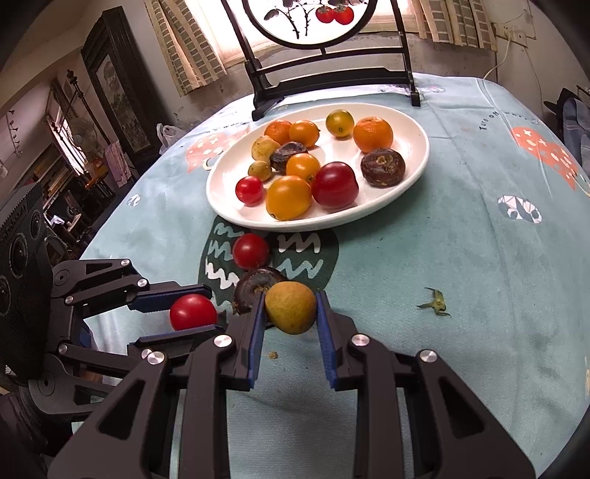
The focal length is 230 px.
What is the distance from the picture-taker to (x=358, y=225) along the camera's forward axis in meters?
0.187

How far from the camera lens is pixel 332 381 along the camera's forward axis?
0.067 metres

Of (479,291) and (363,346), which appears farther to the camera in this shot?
(479,291)

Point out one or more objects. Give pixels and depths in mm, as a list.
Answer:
- yellow fruit (290, 307): 104 mm
- white plate (415, 173): 153 mm

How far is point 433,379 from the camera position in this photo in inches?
2.04

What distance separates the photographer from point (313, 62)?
832 millimetres

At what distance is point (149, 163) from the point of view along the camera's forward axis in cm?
148.2

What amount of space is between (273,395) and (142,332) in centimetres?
15.5

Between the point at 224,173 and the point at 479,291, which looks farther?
the point at 224,173

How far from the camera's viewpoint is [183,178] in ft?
1.184

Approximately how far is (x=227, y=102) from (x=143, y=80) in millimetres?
717

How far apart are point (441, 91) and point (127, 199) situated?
28.97 inches

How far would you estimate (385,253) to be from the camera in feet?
0.525

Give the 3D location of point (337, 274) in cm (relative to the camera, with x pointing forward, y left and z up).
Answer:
(16.4, -3.3, -2.5)

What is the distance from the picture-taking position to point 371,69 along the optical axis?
348mm

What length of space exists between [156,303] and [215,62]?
1267 millimetres

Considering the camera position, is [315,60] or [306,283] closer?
[306,283]

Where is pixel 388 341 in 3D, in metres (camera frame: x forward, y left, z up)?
(0.119, -0.058, -0.061)
